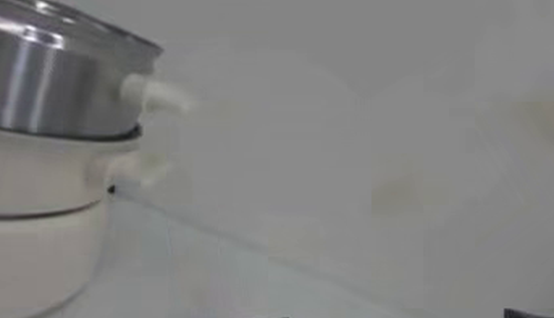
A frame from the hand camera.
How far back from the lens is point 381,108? 709 mm
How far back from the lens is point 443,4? 672 mm
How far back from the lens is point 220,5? 747 mm
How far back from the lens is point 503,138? 660 mm
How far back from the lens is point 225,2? 746 mm
